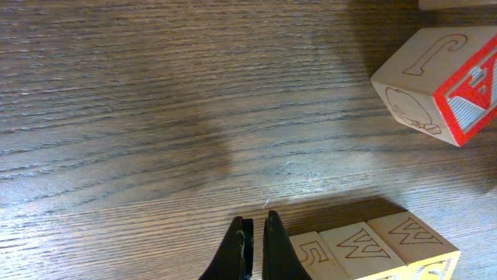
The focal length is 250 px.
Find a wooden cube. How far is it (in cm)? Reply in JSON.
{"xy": [433, 82], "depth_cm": 8.3}
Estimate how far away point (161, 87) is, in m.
0.091
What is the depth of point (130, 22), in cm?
8.1
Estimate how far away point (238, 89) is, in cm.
9.7
